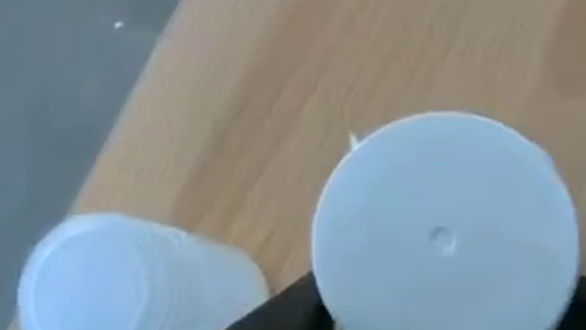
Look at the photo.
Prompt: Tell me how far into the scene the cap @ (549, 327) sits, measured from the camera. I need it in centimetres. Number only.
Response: 7.7

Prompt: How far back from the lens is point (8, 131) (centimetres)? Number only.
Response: 141.0

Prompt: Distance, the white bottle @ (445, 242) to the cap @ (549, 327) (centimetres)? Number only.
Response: 1.8

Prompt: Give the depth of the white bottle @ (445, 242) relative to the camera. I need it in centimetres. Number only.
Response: 8.3

